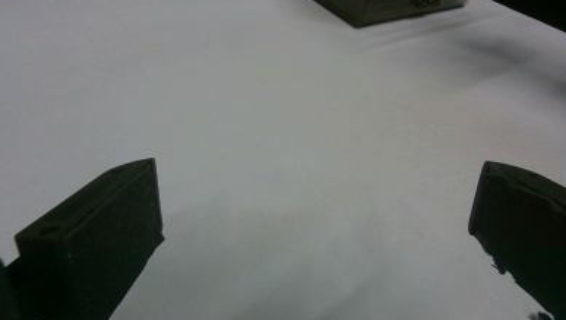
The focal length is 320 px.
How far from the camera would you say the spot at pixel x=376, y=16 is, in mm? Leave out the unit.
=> 350
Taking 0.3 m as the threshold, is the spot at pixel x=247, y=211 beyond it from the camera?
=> no
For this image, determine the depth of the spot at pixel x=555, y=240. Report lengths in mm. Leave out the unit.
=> 64
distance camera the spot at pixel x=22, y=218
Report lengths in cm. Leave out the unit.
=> 14.7
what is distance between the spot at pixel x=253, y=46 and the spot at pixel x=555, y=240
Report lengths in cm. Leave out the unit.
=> 26.4
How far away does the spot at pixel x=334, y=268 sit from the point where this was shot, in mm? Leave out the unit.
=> 155
